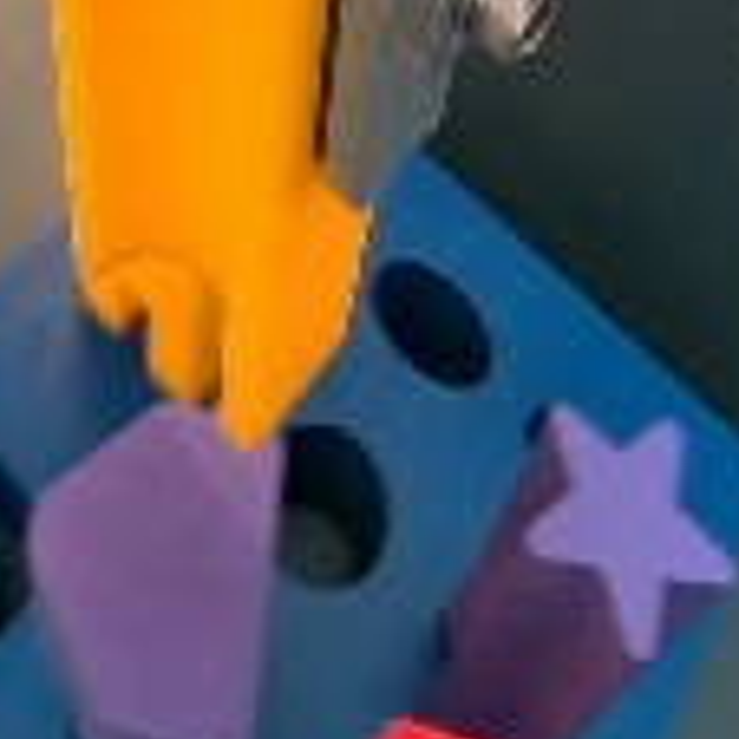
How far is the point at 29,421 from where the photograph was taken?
32.1 centimetres

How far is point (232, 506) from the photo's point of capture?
21.6cm

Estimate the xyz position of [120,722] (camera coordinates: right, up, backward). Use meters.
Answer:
(-0.047, -0.050, -0.196)

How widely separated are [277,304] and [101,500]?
6.9 cm

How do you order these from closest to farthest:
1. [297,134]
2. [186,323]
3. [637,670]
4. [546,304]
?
[297,134] < [637,670] < [186,323] < [546,304]

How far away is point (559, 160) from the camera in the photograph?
0.417m

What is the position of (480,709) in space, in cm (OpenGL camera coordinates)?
(2.8, -6.6, -28.7)

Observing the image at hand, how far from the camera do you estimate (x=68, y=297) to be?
0.339 m

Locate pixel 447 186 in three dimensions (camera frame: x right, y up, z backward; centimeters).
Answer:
(2.8, 5.1, -38.7)

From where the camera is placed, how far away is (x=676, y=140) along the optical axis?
0.389m

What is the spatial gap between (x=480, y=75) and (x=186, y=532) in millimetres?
251

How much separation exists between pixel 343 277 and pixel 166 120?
0.037 meters

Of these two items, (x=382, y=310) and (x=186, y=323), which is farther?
(x=382, y=310)

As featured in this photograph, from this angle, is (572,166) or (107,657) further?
(572,166)

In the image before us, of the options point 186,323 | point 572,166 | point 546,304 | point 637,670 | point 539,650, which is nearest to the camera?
point 637,670

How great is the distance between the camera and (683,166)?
39.2 cm

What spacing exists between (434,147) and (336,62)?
324 millimetres

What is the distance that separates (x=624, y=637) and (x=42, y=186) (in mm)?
280

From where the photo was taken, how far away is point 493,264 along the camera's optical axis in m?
0.378

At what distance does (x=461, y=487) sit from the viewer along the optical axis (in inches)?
13.55

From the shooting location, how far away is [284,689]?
0.308 m

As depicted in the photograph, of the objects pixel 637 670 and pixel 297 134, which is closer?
pixel 297 134
